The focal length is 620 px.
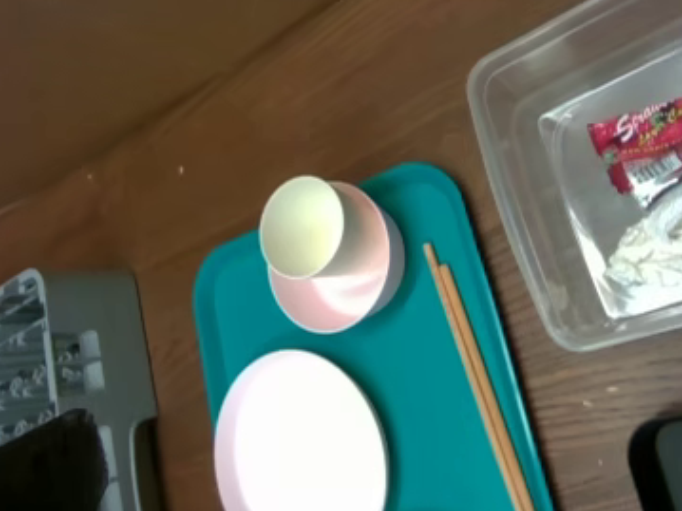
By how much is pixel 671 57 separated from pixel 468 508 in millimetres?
355

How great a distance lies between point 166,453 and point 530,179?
0.464 metres

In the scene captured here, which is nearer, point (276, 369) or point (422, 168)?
point (422, 168)

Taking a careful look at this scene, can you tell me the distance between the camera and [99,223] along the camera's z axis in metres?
0.763

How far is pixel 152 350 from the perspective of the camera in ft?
2.256

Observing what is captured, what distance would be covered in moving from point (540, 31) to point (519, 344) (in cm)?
22.3

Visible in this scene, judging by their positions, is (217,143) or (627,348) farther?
(217,143)

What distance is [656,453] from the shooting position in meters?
0.388

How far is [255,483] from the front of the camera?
58.4cm

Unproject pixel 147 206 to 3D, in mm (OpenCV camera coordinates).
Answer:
(-216, -57, 713)

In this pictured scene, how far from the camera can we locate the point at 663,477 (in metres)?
0.384

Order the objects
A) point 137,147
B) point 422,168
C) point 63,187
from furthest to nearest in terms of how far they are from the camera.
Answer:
point 63,187 > point 137,147 > point 422,168

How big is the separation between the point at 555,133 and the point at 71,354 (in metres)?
0.496

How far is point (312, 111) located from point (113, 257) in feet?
1.039

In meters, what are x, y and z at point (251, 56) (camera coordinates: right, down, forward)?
(-0.091, -0.207, 0.637)

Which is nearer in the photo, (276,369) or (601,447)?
(601,447)

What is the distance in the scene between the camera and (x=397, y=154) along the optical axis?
524 mm

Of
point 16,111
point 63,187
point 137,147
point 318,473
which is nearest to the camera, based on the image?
point 318,473

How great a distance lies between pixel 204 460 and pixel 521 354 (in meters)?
0.345

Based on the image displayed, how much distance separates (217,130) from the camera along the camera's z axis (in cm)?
65.7

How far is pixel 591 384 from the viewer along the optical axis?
1.369 feet

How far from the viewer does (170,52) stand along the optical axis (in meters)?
0.608

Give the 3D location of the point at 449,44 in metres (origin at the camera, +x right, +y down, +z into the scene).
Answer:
(0.091, -0.177, 0.503)
